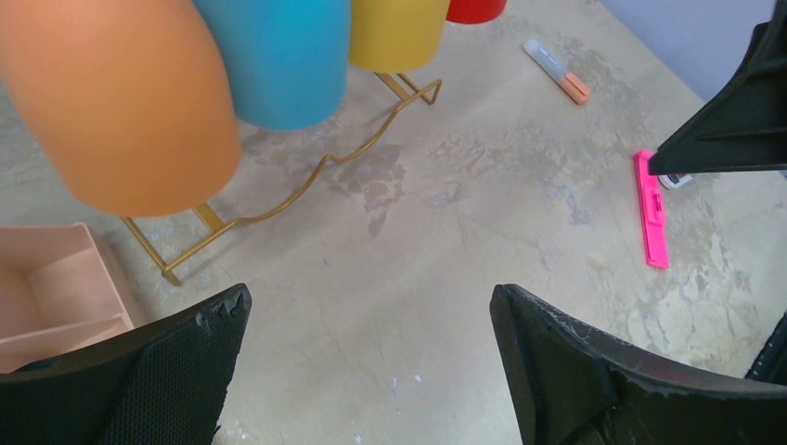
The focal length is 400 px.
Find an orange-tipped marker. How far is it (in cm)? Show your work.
Position in the image: (564, 78)
Edges: (528, 41), (587, 100)
Span in the image = √((587 - 528)² + (100 - 41)²) = 83 px
True span ≈ 11.7 cm
Depth = focal length · true span / span in the image = 400 · 11.7 / 83 = 56.4 cm
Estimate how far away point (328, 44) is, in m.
0.196
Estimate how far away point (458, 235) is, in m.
0.425
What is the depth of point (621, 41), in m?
0.629
